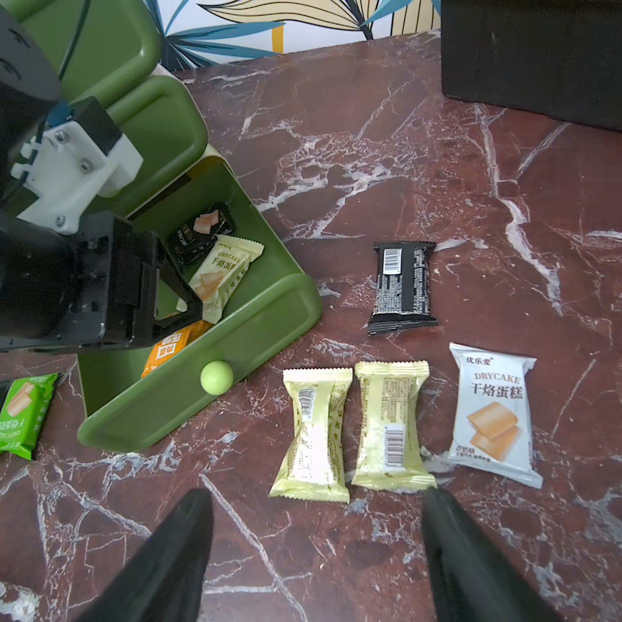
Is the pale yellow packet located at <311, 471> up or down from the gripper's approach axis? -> To aim directly at the pale yellow packet located at <311, 471>, the end effector must shift, in its own frame, down.
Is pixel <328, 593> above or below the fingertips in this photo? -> In the photo, pixel <328, 593> is below the fingertips.
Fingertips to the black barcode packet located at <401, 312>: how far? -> The black barcode packet located at <401, 312> is 200 millimeters away.
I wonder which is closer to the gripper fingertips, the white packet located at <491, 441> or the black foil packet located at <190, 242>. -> It's the white packet that's closer.
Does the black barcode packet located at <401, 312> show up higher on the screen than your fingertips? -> Yes.
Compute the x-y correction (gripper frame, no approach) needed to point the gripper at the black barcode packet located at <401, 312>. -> The sideways and vertical offset from the gripper's axis to the black barcode packet located at <401, 312> is 66 millimeters right and 40 millimeters down.
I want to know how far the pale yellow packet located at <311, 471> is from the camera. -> Its depth is about 232 millimeters.
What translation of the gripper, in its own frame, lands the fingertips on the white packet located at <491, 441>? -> The fingertips will meet the white packet located at <491, 441> after a gripper-frame move of 108 millimeters right, 80 millimeters down and 98 millimeters forward.
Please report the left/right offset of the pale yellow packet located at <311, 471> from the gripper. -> About 4 millimeters left.
